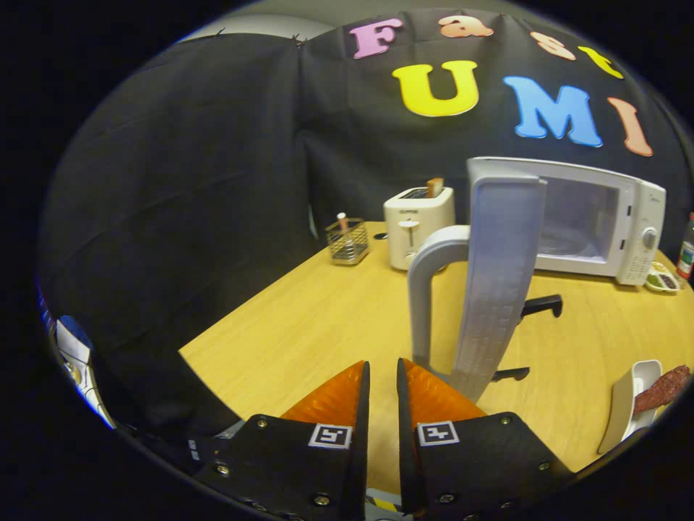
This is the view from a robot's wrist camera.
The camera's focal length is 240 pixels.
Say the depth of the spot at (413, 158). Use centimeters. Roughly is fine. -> Somewhere near 75 cm.
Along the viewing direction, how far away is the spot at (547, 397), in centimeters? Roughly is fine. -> Looks like 14 cm.
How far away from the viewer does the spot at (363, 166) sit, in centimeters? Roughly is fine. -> 86 cm, roughly.
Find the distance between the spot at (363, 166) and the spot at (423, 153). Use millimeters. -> It's about 241 mm.
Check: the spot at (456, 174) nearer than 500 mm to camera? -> No.
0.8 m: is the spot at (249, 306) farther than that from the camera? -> No.
